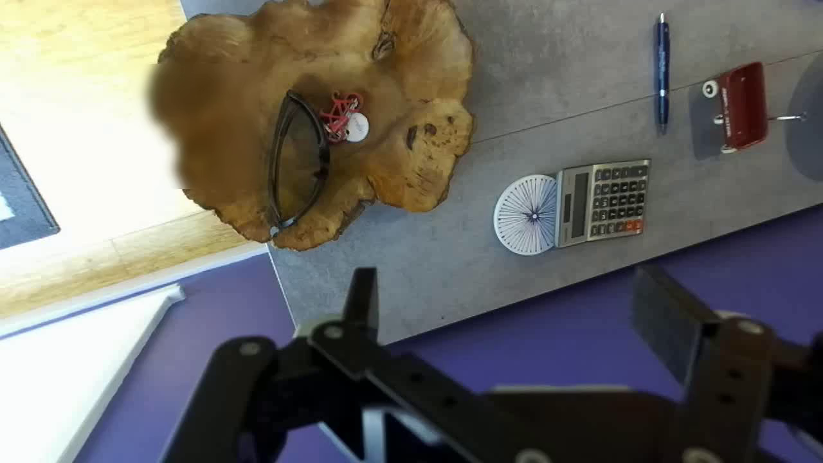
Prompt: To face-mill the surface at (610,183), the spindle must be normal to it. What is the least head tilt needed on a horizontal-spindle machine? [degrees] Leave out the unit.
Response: 85

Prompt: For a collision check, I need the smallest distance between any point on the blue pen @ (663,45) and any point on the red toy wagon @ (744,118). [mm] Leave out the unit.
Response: 54

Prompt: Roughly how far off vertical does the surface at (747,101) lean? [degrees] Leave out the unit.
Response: 81

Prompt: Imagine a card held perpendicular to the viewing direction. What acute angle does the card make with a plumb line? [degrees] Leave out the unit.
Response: 70

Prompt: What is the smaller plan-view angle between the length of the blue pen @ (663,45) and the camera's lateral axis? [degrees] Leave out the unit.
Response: 81

